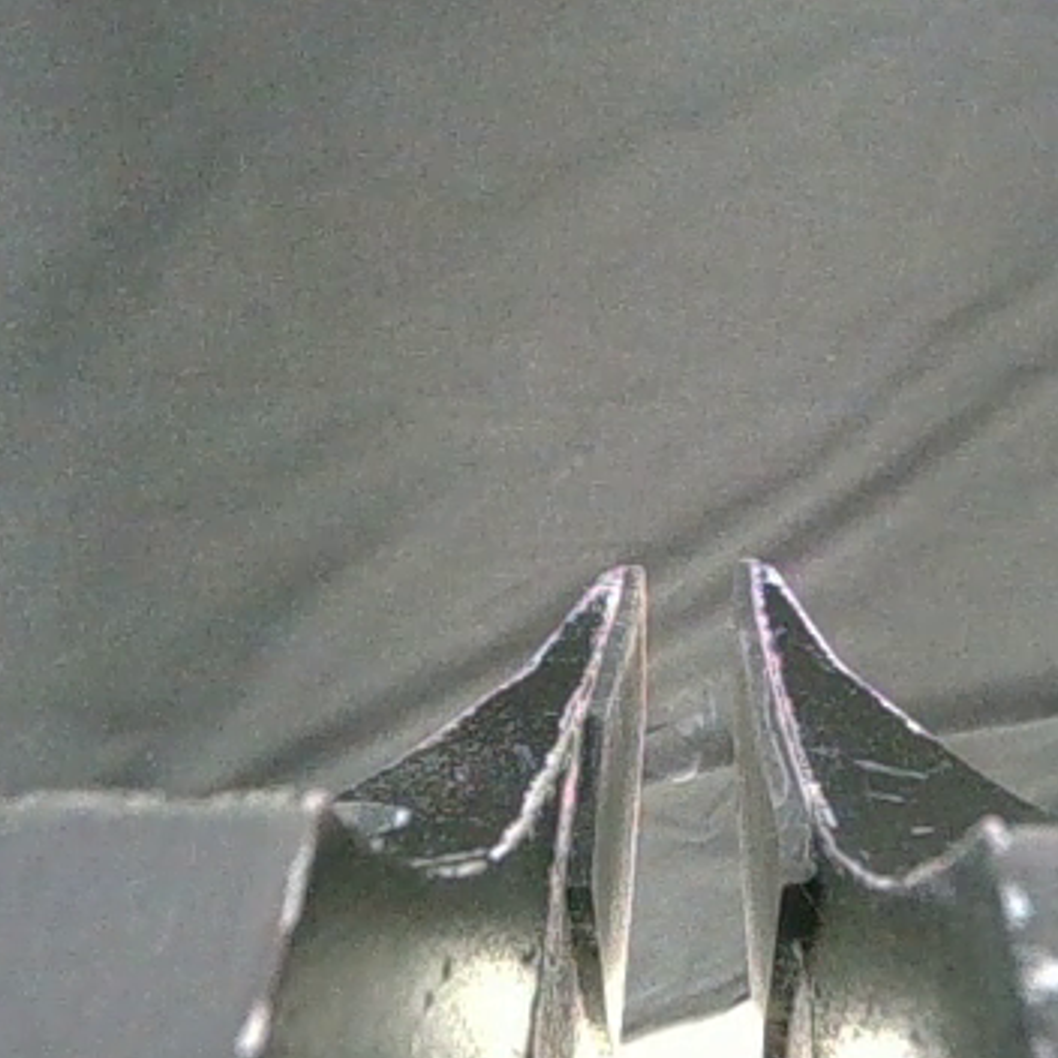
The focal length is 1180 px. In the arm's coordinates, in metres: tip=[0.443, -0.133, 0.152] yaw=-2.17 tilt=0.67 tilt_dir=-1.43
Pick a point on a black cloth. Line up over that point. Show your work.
Black cloth: at (335, 187)
Where the gripper would land: (373, 297)
Error right in the picture ≈ -0.005 m
Error up in the picture ≈ 0.025 m
Picture right, in the arm's axes = (cos(yaw), sin(yaw)) = (cos(-2.17), sin(-2.17)) = (-0.564, -0.826)
Picture up, in the arm's axes = (-sin(yaw), cos(yaw)) = (0.826, -0.564)
Move = error right · picture right + error up · picture up = -0.005 · (-0.564, -0.826) + 0.025 · (0.826, -0.564) = (0.023, -0.010) m
Goal = tip + move = (0.443, -0.133) + (0.023, -0.010) = (0.466, -0.143) m
Length of the move = √(0.023² + (-0.010)²) = 0.025 m
Already lined up (within 0.02 m)? 0.025 ≥ 0.02, so no
